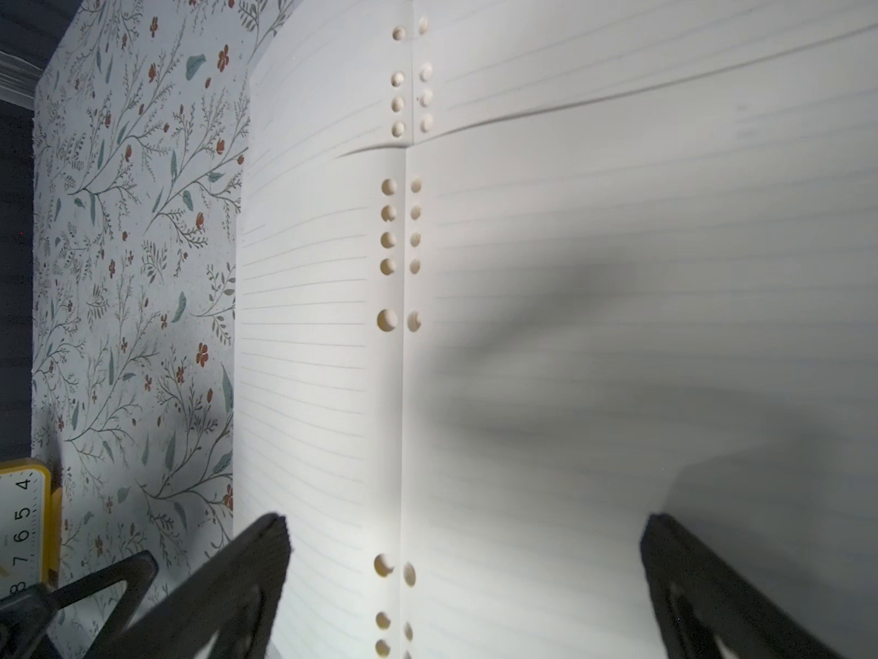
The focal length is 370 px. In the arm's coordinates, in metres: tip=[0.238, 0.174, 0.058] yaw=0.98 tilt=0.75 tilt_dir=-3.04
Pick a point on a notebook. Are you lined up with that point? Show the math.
Notebook: pixel (586, 285)
Going straight down, the gripper lands at: (525, 490)
Error right in the picture: about 0.023 m
Error up in the picture: about 0.063 m
Picture right, in the arm's axes = (cos(yaw), sin(yaw)) = (cos(0.98), sin(0.98)) = (0.557, 0.830)
Picture up, in the arm's axes = (-sin(yaw), cos(yaw)) = (-0.830, 0.557)
Move = error right * picture right + error up * picture up = 0.023 * (0.557, 0.830) + 0.063 * (-0.830, 0.557) = (-0.039, 0.054) m
Target = tip + move = (0.238, 0.174) + (-0.039, 0.054) = (0.199, 0.228) m
Distance to move = sqrt((-0.039)^2 + 0.054^2) = 0.067 m
Lined up (within 0.02 m)? 0.067 >= 0.02, so no
